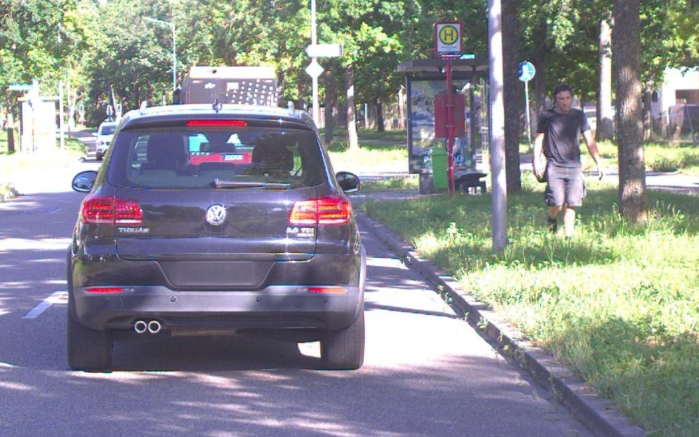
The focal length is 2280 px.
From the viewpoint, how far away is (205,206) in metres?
13.0

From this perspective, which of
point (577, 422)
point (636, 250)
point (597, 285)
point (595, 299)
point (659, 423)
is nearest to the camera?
point (659, 423)

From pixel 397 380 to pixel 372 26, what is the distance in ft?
211

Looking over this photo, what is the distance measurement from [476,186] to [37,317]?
21.4m

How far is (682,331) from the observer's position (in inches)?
561

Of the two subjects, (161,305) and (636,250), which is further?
(636,250)

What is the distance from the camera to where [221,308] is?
1301 centimetres

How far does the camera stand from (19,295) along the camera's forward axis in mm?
20723

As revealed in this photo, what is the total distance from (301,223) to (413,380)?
1.43 meters

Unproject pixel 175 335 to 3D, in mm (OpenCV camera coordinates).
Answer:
(-1015, 682, 13299)

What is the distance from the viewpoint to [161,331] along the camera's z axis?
1338 centimetres

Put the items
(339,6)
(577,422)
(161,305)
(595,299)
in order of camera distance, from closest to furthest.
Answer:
1. (577,422)
2. (161,305)
3. (595,299)
4. (339,6)

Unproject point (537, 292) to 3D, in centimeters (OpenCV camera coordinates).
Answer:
(149, 58, 1812)

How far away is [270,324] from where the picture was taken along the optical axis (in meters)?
13.0

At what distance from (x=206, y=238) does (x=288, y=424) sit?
169 centimetres

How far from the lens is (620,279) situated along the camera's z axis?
18848 mm

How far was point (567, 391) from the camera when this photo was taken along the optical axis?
1320 cm

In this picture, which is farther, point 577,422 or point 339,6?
point 339,6

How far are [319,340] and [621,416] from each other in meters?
2.75

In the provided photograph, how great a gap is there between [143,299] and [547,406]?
2.37 metres

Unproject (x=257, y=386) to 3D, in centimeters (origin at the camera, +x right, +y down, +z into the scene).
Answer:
(-54, 99, 1350)

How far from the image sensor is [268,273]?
13.1 metres

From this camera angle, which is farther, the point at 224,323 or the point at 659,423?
the point at 224,323
